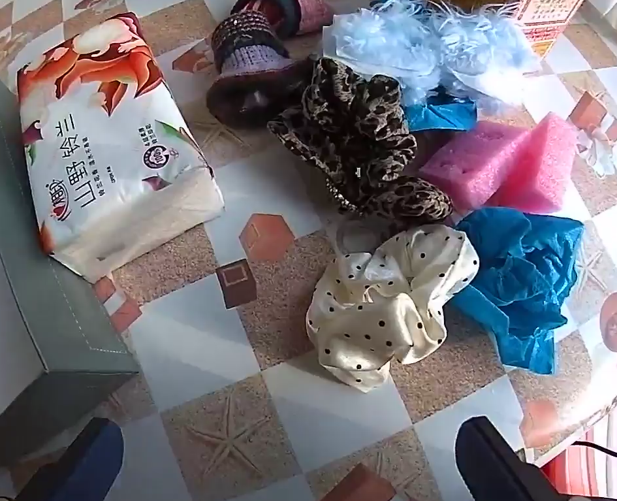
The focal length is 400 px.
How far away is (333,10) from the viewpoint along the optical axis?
0.314 m

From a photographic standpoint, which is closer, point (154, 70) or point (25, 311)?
point (25, 311)

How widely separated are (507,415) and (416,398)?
64 mm

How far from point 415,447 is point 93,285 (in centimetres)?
23.0

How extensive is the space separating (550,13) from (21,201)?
14.73 inches

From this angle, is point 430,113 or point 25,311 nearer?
point 25,311

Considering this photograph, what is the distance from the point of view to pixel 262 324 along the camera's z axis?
0.234 m

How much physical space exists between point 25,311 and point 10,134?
168 millimetres

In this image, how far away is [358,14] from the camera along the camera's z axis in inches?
8.49

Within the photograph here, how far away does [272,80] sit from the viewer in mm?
242

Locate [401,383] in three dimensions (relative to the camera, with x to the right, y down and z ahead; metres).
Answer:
(0.055, 0.076, 0.220)

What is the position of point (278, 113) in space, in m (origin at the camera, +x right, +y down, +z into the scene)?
(-0.019, -0.091, 0.255)

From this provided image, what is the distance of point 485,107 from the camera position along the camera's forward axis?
0.251 metres

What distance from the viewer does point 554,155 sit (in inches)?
8.76

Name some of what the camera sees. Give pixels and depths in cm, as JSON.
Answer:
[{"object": "tissue pack", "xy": [103, 136], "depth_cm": 19.8}, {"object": "checkered tablecloth", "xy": [247, 385], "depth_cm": 22.1}, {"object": "leopard scrunchie", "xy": [354, 143], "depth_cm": 22.7}, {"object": "cream polka-dot scrunchie", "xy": [387, 306], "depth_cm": 17.4}]

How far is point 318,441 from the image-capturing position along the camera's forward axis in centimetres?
20.9

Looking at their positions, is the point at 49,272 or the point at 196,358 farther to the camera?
the point at 196,358

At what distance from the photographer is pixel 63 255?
192 millimetres
